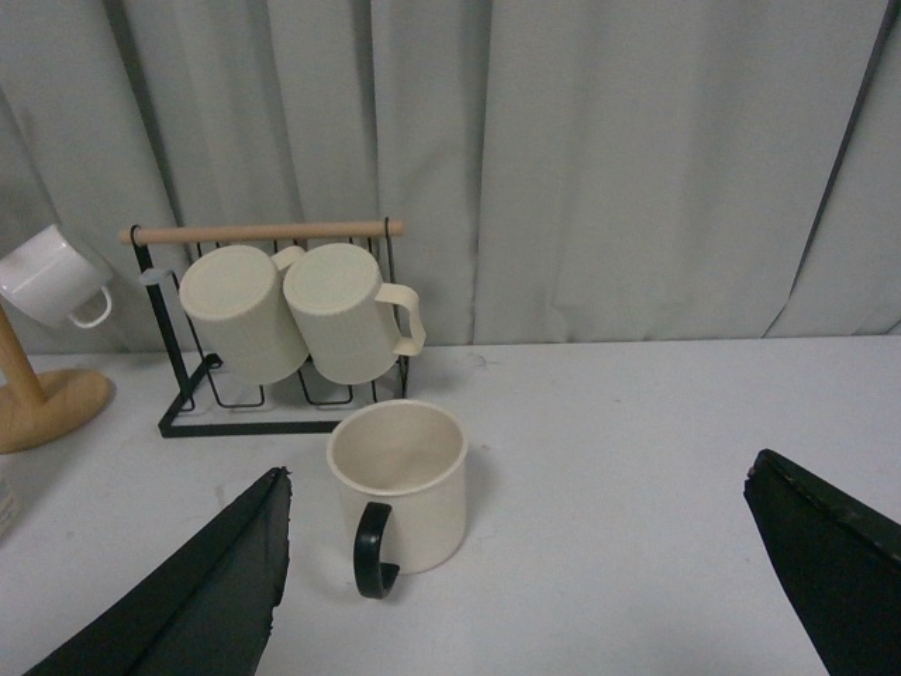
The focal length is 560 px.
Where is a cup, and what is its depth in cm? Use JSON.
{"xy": [342, 303], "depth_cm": 41.6}
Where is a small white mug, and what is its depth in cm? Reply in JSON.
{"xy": [230, 292], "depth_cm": 42.2}
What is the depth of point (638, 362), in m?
0.602
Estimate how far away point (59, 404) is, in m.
0.548
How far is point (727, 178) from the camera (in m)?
0.510
